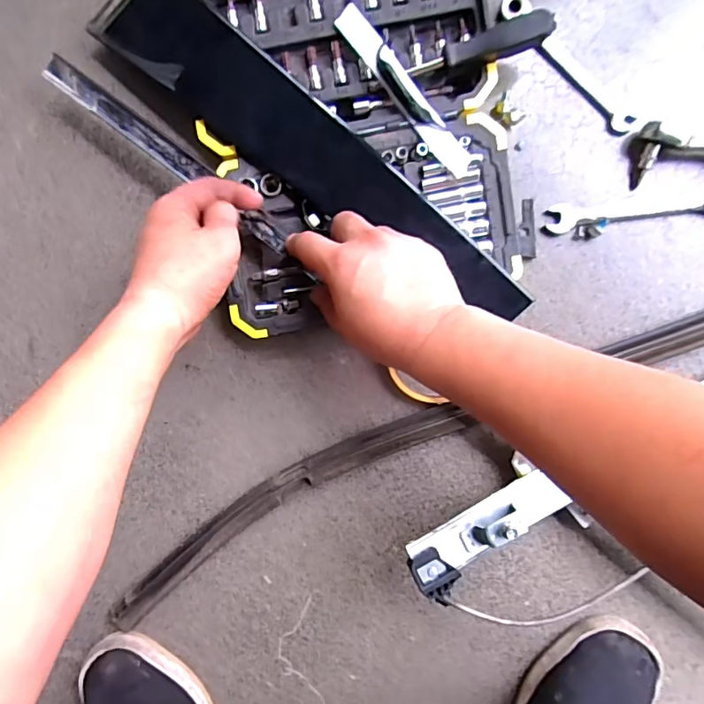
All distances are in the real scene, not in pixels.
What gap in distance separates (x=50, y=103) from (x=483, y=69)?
38.3 centimetres

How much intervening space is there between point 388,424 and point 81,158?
1.232ft

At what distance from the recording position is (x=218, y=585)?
18.68 inches

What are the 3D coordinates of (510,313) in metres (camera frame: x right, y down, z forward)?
(0.136, -0.032, 0.454)

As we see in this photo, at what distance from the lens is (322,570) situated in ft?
1.571

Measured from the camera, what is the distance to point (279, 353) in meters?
0.471

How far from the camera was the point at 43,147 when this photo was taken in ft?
1.490

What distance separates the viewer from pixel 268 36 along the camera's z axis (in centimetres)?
44.1

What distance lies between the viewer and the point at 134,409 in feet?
0.961

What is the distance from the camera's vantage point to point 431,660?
1.600 ft

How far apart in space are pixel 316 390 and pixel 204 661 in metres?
0.298

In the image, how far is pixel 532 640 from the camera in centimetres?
49.3

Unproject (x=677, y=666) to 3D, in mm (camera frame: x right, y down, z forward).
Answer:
(316, 308, 499)

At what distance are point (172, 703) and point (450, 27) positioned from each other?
25.61 inches

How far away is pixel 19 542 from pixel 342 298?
0.235 m

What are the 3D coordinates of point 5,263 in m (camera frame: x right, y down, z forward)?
(-0.329, -0.084, 0.456)

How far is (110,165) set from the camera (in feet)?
1.501

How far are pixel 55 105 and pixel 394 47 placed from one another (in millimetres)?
308
